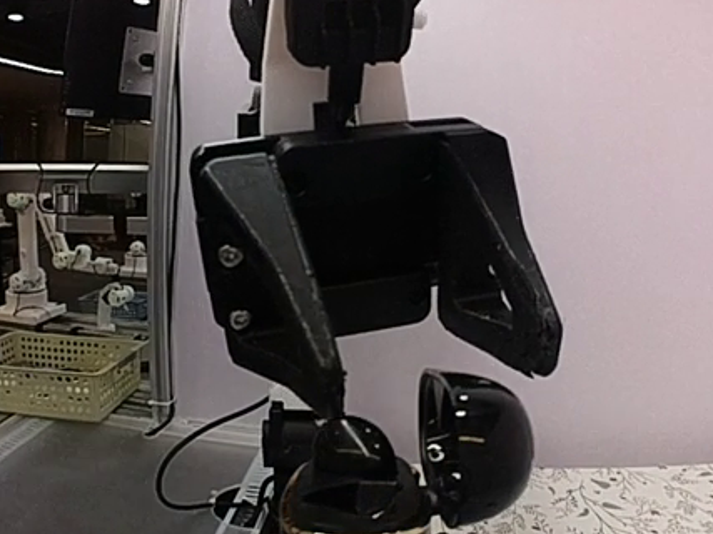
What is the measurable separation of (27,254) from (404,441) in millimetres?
986

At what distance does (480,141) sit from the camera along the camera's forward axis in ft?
0.55

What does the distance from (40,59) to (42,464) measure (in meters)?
4.38

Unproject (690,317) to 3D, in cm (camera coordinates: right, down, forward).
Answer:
(50.9, 7.7, 76.6)

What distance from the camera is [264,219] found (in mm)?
139

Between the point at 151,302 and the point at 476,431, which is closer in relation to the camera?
the point at 476,431

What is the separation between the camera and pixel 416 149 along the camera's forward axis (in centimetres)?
17.3

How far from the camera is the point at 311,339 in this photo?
0.12 meters

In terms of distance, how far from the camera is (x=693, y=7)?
690 millimetres

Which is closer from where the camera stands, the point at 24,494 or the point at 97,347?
the point at 24,494

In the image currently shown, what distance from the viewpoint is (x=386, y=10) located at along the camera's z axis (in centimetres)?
14.4

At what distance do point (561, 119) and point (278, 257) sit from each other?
2.324ft

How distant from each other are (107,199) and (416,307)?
816 mm

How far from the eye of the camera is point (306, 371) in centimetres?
12.3

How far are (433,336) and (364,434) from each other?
0.71 metres

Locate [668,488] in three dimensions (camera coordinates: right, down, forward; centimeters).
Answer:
(43.7, 30.8, 67.4)

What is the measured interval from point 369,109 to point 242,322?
0.260 feet

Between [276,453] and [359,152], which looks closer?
[359,152]

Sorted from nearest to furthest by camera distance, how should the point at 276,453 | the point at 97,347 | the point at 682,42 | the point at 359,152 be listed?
the point at 359,152 → the point at 276,453 → the point at 682,42 → the point at 97,347

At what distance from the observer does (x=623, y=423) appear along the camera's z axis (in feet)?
2.61

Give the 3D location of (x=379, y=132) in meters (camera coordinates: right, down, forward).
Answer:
(0.007, -0.041, 0.172)

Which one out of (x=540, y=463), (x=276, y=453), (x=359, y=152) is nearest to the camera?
(x=359, y=152)

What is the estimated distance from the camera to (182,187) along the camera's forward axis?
30.91 inches
